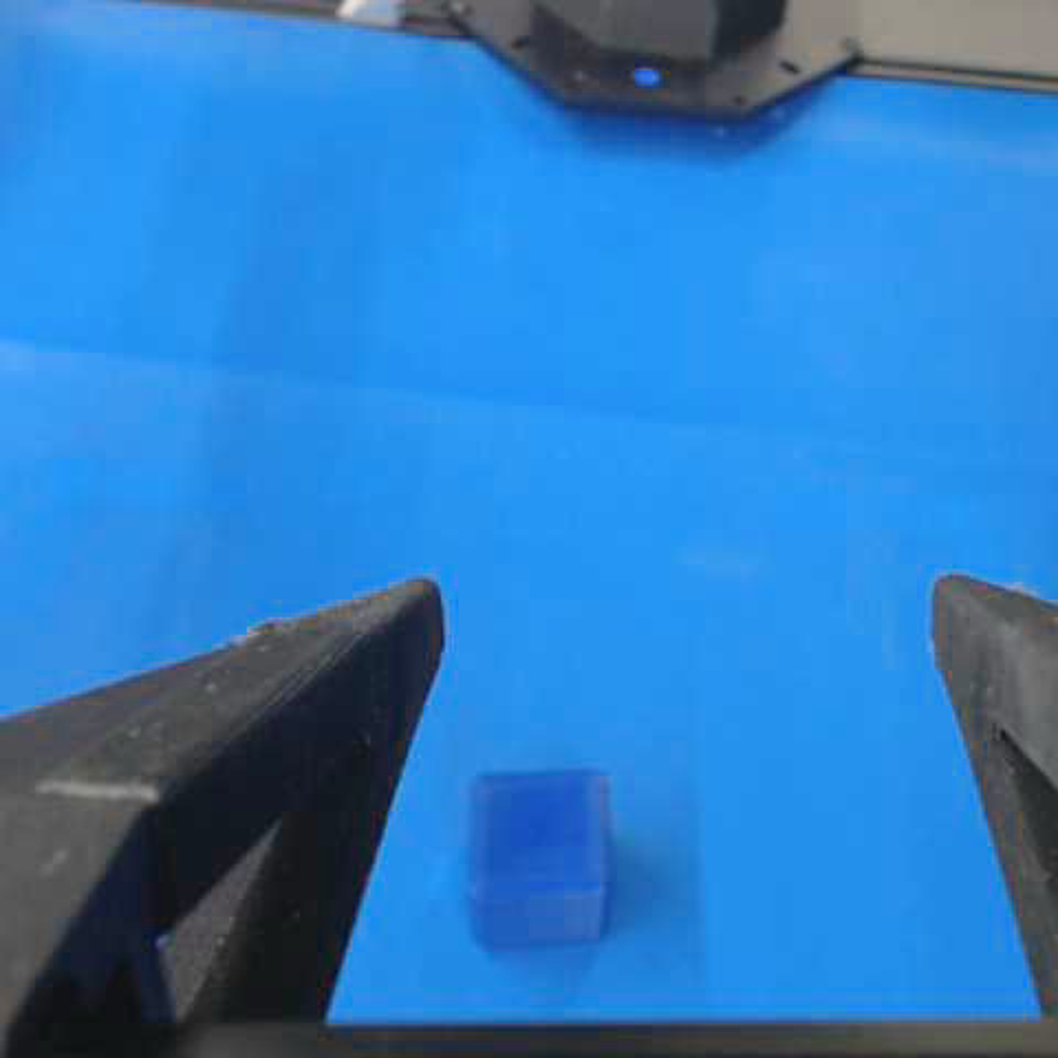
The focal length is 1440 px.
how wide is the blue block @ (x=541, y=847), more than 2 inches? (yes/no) No
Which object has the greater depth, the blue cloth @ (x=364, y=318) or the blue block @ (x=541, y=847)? The blue cloth
